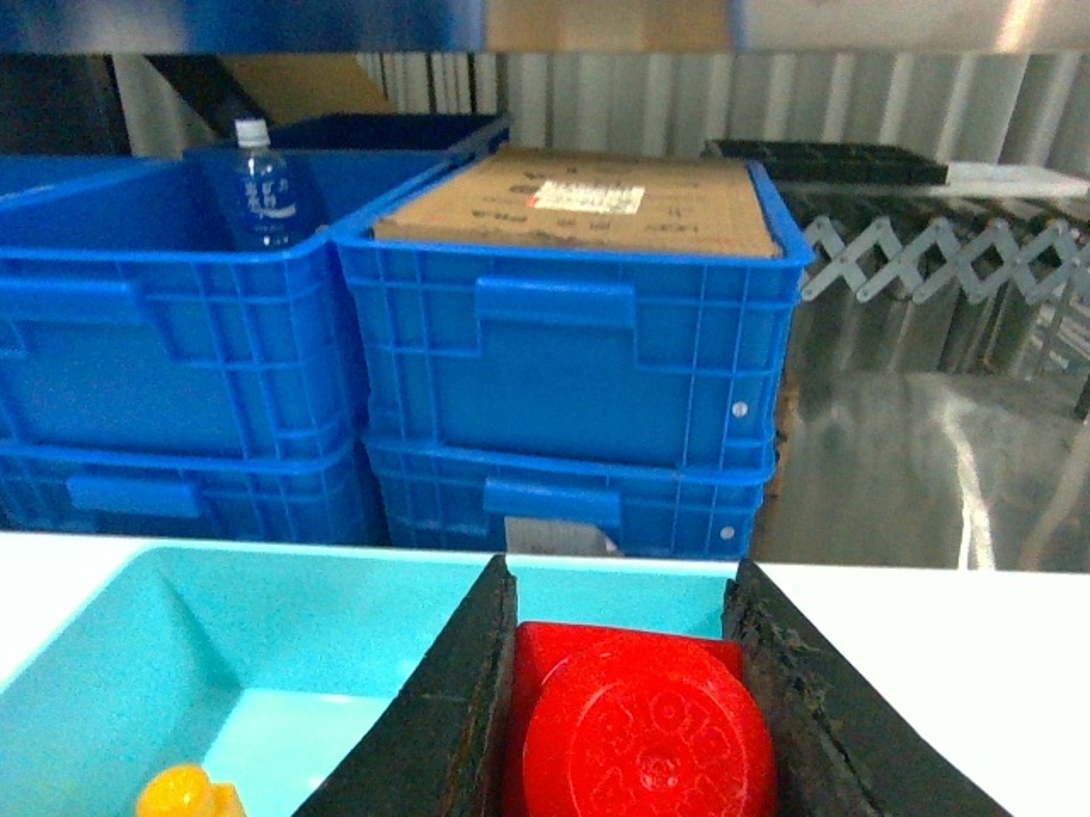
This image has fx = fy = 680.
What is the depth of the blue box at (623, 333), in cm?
47.9
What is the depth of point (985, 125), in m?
1.628
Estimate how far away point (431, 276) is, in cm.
46.0
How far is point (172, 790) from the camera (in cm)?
28.0
